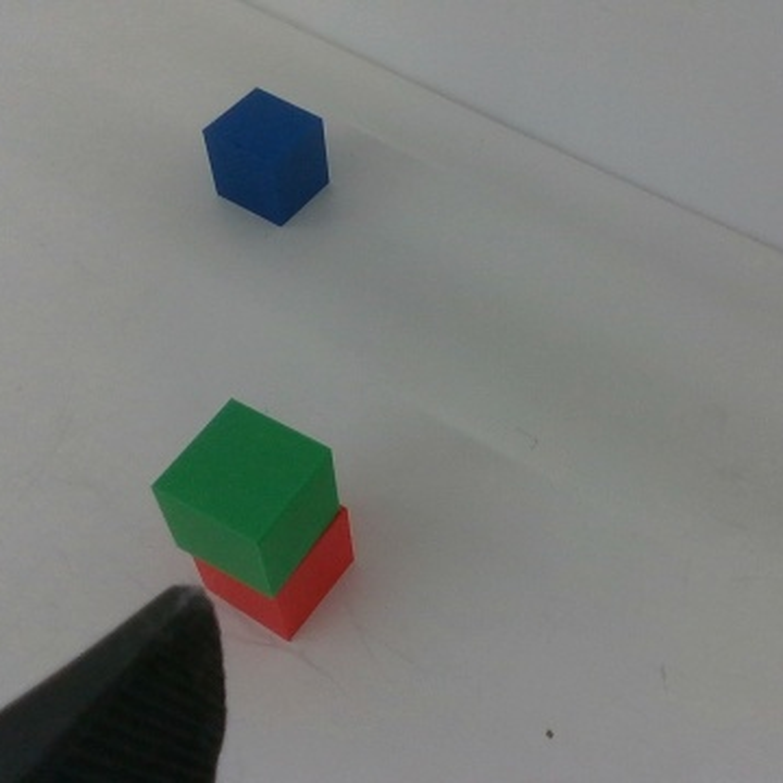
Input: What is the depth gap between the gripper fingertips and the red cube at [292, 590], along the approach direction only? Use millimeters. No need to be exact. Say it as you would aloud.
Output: two hundred seventy millimetres
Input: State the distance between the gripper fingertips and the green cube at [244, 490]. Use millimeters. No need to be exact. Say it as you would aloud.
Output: two hundred eighty-three millimetres
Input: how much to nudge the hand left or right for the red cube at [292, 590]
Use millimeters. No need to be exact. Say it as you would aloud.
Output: left by eighty-three millimetres
